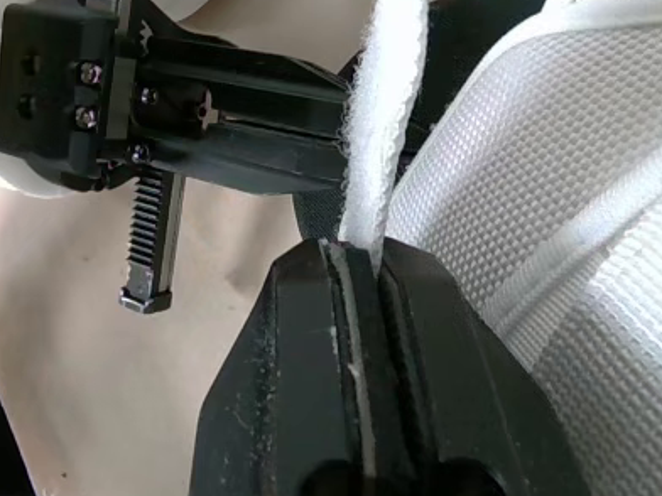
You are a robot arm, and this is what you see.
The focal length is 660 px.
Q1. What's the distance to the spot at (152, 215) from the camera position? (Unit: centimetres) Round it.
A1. Depth: 18 cm.

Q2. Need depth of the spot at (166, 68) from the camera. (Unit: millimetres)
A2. The camera is 148 mm from the spot at (166, 68).

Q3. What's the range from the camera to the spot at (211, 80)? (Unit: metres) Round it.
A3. That's 0.15 m.

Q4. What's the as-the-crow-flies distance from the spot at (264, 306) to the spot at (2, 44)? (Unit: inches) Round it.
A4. I'd say 4 in.

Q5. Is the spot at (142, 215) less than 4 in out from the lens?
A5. No.

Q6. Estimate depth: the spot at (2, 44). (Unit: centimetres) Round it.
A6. It's about 14 cm away.

